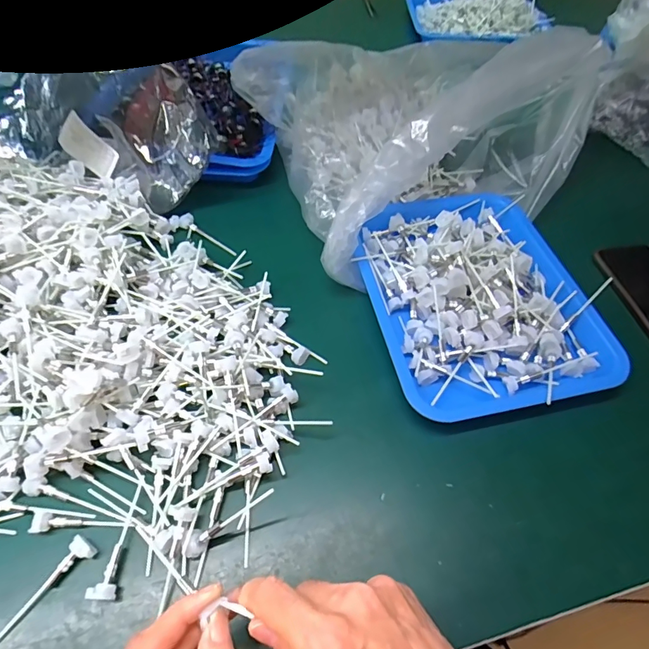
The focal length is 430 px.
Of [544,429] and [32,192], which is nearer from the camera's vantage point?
[544,429]

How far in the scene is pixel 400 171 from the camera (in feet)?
1.454

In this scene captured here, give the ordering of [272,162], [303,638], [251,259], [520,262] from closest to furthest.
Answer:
[303,638], [520,262], [251,259], [272,162]

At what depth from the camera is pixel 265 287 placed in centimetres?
47.2

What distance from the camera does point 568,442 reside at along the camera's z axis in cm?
39.8

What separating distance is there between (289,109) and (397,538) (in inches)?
22.57

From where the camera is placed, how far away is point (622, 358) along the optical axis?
0.413 m

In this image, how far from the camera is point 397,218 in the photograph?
20.20 inches

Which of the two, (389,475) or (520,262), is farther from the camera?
(520,262)

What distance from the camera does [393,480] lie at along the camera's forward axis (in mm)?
368

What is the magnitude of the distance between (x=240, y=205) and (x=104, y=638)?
46.3 centimetres

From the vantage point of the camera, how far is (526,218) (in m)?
0.532

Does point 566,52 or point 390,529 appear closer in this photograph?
point 390,529

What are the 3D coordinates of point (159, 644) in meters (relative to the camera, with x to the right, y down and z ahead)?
(-0.081, 0.158, 0.212)

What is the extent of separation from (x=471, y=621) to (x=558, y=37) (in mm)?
576

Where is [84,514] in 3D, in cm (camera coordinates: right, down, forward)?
(-19.0, 15.1, 34.3)

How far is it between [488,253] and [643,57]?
44.3 centimetres

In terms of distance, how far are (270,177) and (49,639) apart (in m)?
0.542

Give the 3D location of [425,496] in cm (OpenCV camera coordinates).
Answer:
(8.5, 14.5, 36.2)

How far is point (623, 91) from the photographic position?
67.8 cm

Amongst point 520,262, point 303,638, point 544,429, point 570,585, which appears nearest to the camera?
point 303,638

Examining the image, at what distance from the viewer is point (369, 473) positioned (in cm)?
37.1

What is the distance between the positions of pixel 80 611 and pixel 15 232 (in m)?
0.350
